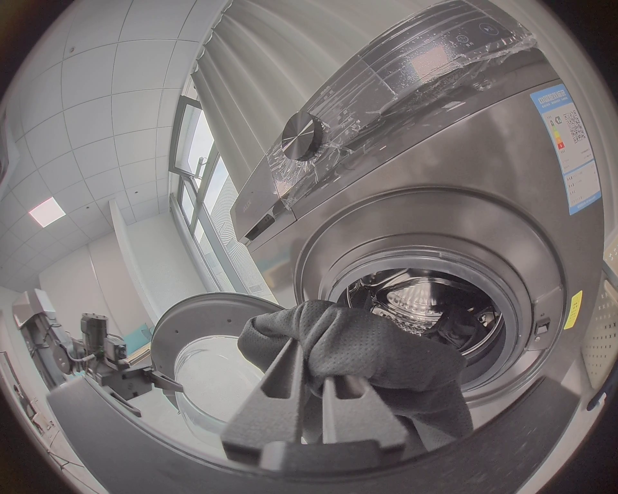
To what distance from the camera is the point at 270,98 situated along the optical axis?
0.721m

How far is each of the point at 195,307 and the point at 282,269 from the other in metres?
0.198

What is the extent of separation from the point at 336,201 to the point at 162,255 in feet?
13.690

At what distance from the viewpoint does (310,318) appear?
0.080 metres

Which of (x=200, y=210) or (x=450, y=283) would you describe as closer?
(x=450, y=283)

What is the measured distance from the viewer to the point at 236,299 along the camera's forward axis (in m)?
0.312

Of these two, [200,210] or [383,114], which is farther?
[200,210]

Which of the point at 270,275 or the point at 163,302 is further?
the point at 163,302

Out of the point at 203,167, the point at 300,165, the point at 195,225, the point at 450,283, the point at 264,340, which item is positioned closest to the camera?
the point at 264,340

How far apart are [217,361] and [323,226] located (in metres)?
0.337

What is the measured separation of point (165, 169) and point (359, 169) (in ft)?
11.822

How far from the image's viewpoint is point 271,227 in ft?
0.982

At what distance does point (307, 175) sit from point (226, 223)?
7.687 feet

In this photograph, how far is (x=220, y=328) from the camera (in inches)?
11.51

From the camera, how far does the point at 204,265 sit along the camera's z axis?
3226mm

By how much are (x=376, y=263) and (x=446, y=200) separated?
4.28 inches

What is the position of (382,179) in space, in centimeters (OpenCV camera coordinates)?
(7.4, -6.8, 15.6)

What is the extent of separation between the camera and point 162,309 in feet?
8.136

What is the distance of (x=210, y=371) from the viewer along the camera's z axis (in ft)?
0.867

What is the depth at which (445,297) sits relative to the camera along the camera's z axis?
0.407m

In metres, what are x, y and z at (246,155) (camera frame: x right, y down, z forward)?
(-0.430, -0.620, 1.005)

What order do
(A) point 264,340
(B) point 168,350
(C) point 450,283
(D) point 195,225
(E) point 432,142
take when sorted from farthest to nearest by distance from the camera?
(D) point 195,225 → (C) point 450,283 → (B) point 168,350 → (E) point 432,142 → (A) point 264,340

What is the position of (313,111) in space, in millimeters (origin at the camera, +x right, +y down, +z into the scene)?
(5, -161, 166)
